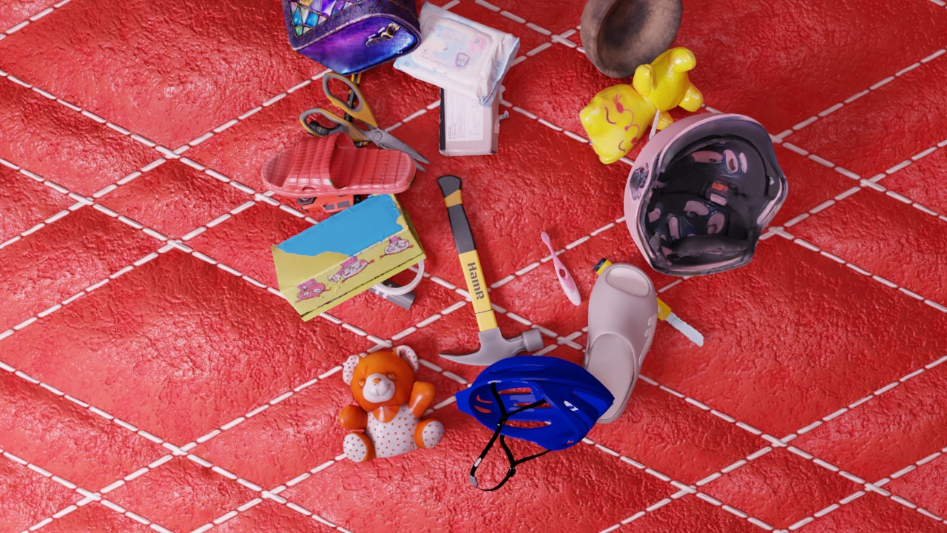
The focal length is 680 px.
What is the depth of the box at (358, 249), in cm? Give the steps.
Edges: (280, 290), (412, 223)
Physical size parallel to the image plane ≈ 23.3 cm
Size in pixels = sqrt((412 - 280)^2 + (290 - 223)^2) = 148 px
Distance from the camera = focal length * physical size / size in pixels = 680 * 23.3 / 148 = 107.1 cm
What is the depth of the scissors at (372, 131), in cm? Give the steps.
Edges: (299, 118), (428, 161)
Physical size parallel to the image plane ≈ 22.2 cm
Size in pixels = sqrt((428 - 299)^2 + (161 - 118)^2) = 136 px
Distance from the camera = focal length * physical size / size in pixels = 680 * 22.2 / 136 = 111.0 cm
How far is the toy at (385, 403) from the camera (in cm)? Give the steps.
Edges: (376, 351), (396, 455)
Physical size parallel to the image plane ≈ 17.0 cm
Size in pixels = sqrt((396 - 376)^2 + (455 - 351)^2) = 106 px
Distance from the camera = focal length * physical size / size in pixels = 680 * 17.0 / 106 = 109.1 cm
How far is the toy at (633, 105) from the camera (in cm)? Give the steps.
Edges: (585, 131), (696, 61)
Physical size parallel to the image plane ≈ 20.6 cm
Size in pixels = sqrt((696 - 585)^2 + (131 - 61)^2) = 131 px
Distance from the camera = focal length * physical size / size in pixels = 680 * 20.6 / 131 = 106.9 cm
